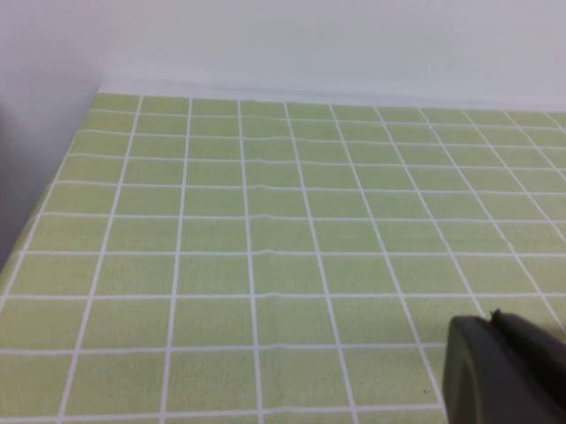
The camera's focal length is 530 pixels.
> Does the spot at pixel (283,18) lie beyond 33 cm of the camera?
yep
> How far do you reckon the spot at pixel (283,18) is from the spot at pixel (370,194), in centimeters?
Looks like 26.1 cm.
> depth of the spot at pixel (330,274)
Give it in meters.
The camera is 0.413 m from the spot at pixel (330,274).
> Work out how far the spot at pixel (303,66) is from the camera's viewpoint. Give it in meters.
Its depth is about 0.675 m.
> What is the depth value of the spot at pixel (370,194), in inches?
About 20.2 in from the camera.
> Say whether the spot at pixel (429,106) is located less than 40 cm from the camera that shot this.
nope
